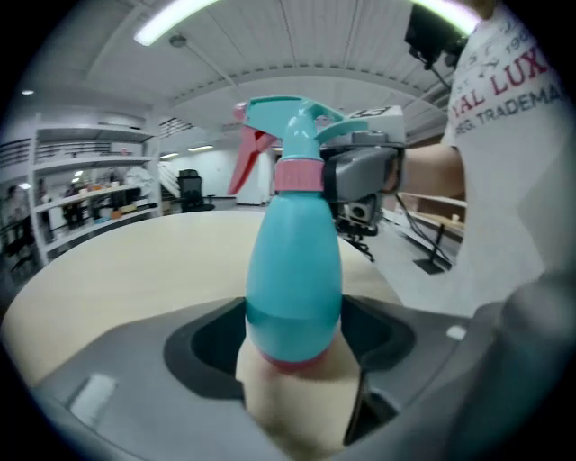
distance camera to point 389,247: 6.8 ft
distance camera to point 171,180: 14.7 ft
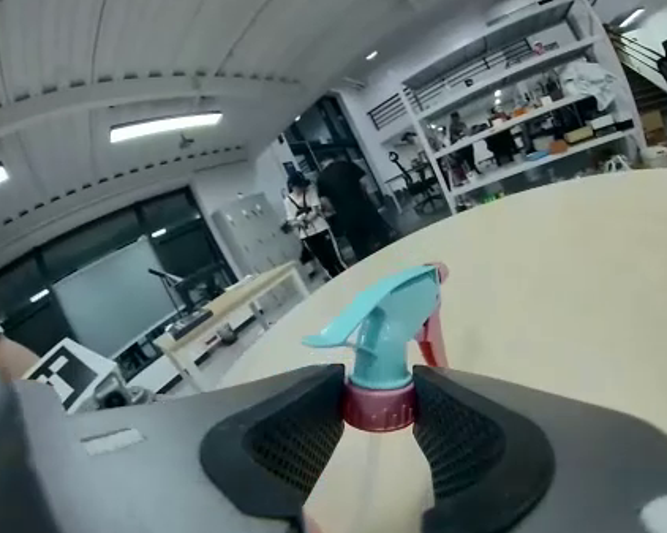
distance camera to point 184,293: 11.6 ft
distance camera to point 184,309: 11.5 ft
